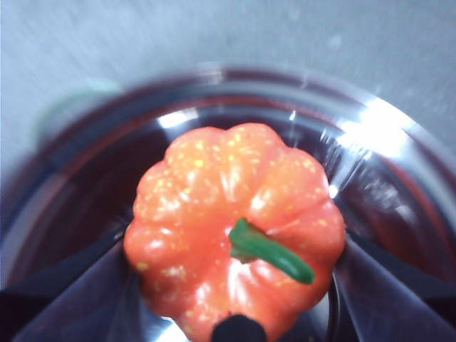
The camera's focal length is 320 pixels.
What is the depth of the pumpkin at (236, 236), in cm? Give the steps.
Physical size ≈ 7.1 cm
Endpoints: (148, 169), (319, 300)
Size in the image = √((319 - 148)² + (300 - 169)²) = 215 px
Depth = focal length × physical size / size in the image = 320 × 7.1 / 215 = 10.6 cm
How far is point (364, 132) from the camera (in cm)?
16.6
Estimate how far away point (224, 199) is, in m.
0.101
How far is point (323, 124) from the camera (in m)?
0.173
